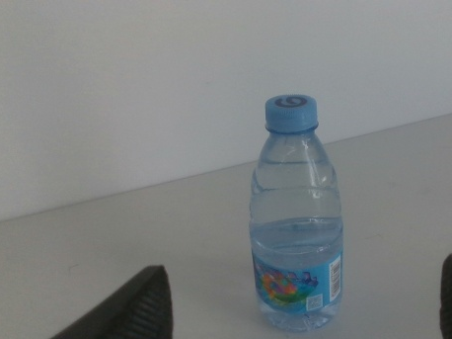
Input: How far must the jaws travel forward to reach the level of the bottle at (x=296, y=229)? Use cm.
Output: 16.3
